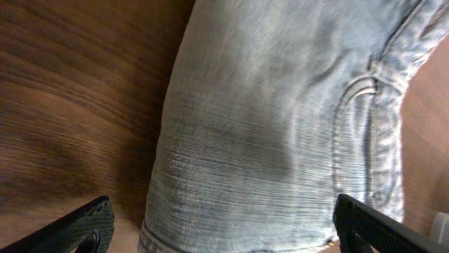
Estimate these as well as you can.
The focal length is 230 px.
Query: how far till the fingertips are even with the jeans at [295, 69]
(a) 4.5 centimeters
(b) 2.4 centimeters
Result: (a) 4.5 centimeters
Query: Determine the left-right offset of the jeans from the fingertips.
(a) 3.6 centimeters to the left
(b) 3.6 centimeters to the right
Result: (b) 3.6 centimeters to the right
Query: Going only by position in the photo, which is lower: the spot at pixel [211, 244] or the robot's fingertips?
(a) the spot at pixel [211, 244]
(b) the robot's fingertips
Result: (a) the spot at pixel [211, 244]
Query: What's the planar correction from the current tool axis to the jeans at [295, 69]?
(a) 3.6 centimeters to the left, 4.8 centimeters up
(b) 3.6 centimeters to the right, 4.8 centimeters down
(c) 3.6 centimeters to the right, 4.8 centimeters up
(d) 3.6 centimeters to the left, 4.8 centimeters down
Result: (c) 3.6 centimeters to the right, 4.8 centimeters up
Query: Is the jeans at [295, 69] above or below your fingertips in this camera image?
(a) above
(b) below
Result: (a) above
